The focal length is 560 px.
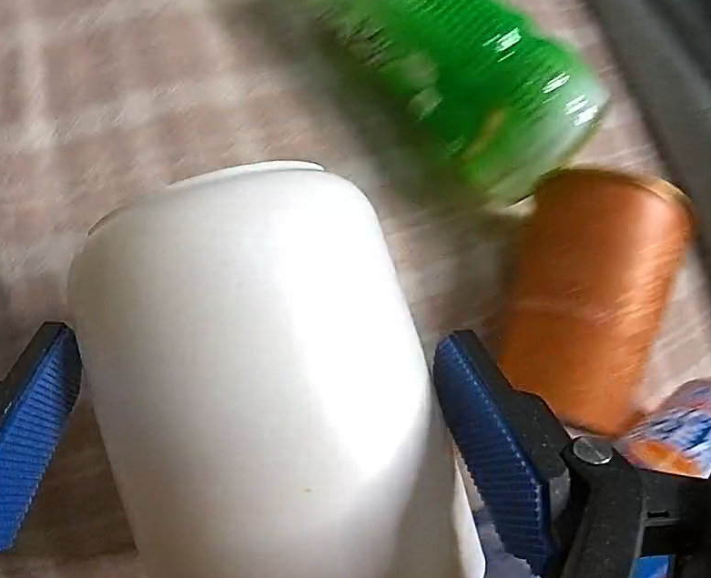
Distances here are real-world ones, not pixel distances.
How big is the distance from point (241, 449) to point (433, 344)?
13.8 cm

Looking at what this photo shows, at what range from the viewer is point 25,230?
0.567ft

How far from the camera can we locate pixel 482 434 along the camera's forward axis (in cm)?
9.7

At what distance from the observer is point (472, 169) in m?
0.207

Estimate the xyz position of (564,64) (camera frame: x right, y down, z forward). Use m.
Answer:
(0.079, -0.077, 0.184)

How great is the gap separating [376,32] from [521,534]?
0.178 metres

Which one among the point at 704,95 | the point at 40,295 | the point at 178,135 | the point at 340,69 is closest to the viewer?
the point at 40,295

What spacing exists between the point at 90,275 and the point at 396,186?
0.149m

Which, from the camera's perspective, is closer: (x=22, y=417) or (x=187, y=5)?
(x=22, y=417)

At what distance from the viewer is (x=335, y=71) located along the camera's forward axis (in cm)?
22.7

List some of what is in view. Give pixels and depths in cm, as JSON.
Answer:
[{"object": "white cup", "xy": [269, 414], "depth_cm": 8.9}]

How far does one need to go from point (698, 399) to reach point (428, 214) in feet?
0.467

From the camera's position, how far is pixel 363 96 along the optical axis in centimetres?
22.8

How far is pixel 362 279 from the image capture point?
4.02 inches

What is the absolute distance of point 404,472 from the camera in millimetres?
95

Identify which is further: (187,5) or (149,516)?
(187,5)

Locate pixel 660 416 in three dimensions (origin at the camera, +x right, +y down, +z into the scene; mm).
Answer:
(126, 56, 202)

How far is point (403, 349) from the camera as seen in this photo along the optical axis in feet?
0.343
